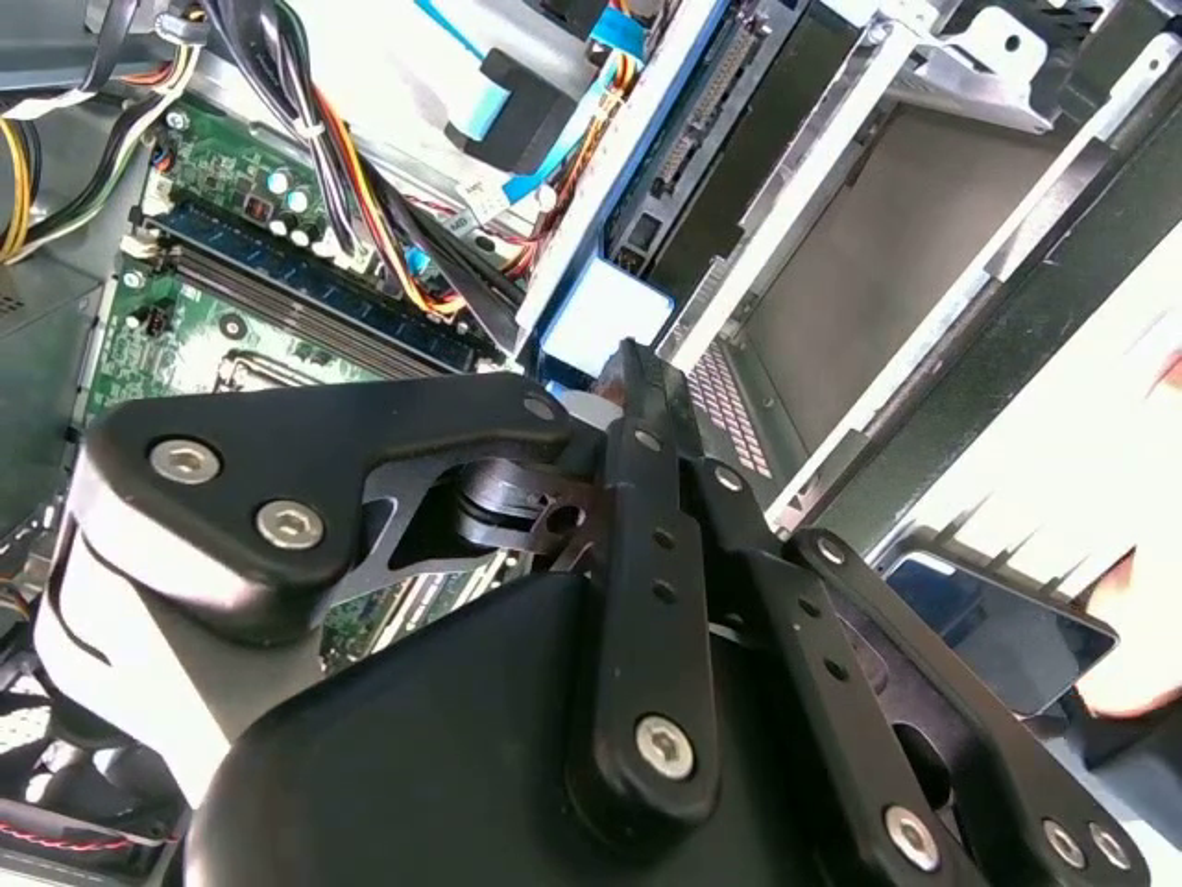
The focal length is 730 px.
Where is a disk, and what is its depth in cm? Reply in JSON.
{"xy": [599, 313], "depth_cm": 17.4}
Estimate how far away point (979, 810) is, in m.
0.087
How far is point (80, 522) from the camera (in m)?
0.069
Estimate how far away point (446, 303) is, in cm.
28.4
